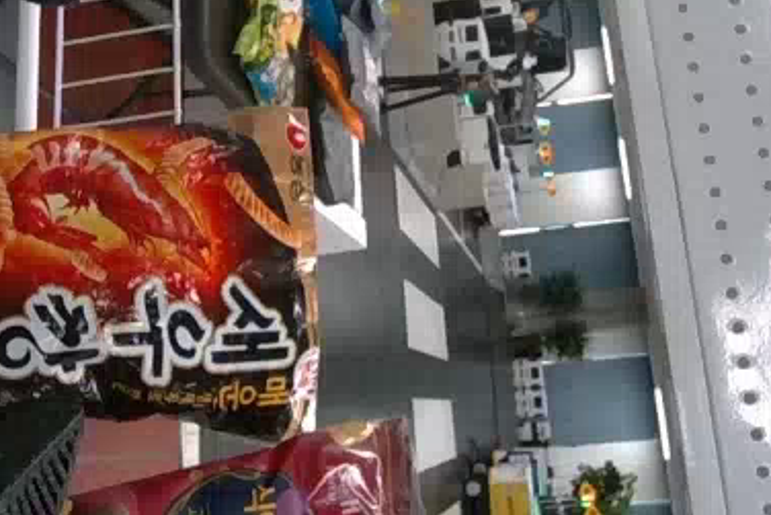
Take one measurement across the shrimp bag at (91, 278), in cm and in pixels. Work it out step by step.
True span ≈ 12.5 cm
Edge pixels: (86, 130), (97, 415)
Span in the image = sqrt((97 - 86)^2 + (415 - 130)^2) = 285 px
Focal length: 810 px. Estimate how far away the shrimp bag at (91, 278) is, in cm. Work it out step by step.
Distance from the camera = focal length * true span / span in the image = 810 * 12.5 / 285 = 35.5 cm
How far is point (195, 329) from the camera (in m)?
0.346
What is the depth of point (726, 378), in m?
0.350
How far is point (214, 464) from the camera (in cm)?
35.7
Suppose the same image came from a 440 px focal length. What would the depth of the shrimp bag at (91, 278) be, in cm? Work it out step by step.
Distance from the camera = focal length * true span / span in the image = 440 * 12.5 / 285 = 19.3 cm
